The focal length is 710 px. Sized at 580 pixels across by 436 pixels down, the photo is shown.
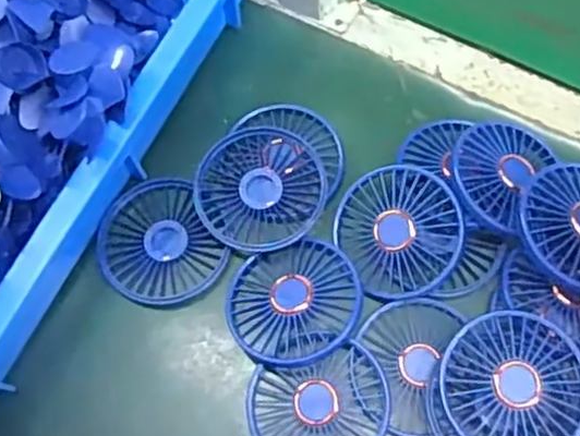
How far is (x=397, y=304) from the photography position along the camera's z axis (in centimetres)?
46.2

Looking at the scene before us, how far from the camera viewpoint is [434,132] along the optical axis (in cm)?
49.6

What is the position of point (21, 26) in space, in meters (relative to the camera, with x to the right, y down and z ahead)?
(-0.165, -0.117, 0.441)

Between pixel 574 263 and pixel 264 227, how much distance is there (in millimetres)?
199

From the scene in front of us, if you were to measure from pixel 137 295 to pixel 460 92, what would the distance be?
0.269m

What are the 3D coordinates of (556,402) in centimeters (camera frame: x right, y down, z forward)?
(16.0, 11.1, 42.4)

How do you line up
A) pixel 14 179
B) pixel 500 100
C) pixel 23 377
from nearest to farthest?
pixel 14 179 → pixel 23 377 → pixel 500 100

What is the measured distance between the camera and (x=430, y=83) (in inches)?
20.34

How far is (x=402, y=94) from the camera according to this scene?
524 mm

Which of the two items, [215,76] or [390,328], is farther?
[215,76]

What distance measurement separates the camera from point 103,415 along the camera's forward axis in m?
0.459

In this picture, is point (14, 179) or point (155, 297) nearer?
point (14, 179)

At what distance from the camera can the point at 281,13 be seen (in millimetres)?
548

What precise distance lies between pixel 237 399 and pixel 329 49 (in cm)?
26.4

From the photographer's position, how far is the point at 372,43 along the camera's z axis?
536 mm

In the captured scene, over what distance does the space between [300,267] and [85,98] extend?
0.562ft

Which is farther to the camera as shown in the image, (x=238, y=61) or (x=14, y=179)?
(x=238, y=61)

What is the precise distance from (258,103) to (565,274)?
25.0 cm

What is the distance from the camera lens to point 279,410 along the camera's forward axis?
450 mm

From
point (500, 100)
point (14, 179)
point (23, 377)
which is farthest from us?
point (500, 100)

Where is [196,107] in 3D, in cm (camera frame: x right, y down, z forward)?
(-6.9, -8.2, 52.8)

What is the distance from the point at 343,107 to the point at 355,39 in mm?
54

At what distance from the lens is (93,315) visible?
47.6 centimetres
